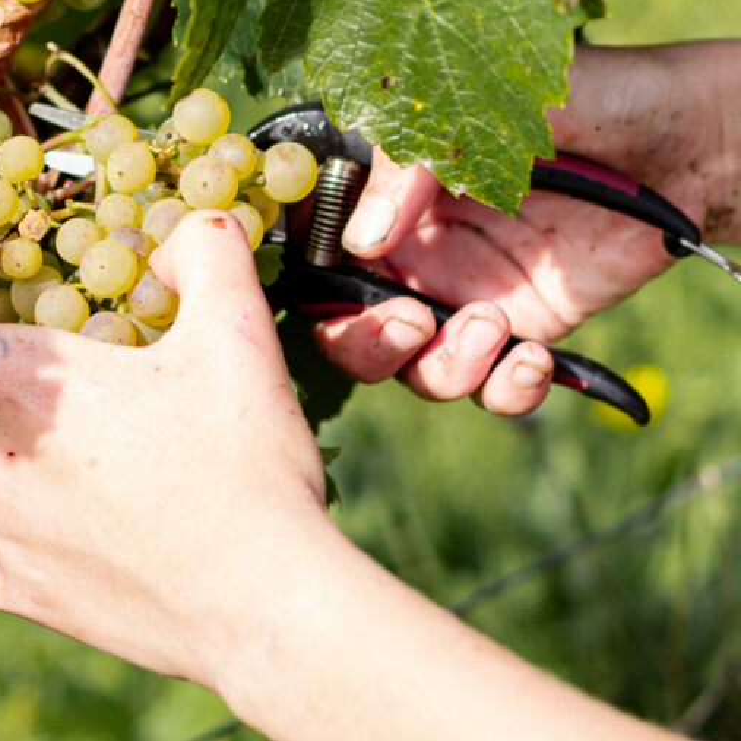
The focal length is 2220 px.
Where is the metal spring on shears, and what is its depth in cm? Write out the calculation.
Position in the image: (332, 209)
Edge pixels: (317, 266), (345, 157)
Size in pixels = sqrt((345 - 317)**2 + (266 - 157)**2) = 113 px
Physical size ~ 3.0 cm
Depth = focal length * physical size / size in pixels = 2220 * 3.0 / 113 = 58.9 cm
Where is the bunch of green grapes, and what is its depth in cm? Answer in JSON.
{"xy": [105, 224], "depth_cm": 52.3}
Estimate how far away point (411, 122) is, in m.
0.493
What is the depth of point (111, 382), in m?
0.480
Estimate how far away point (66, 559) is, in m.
0.487
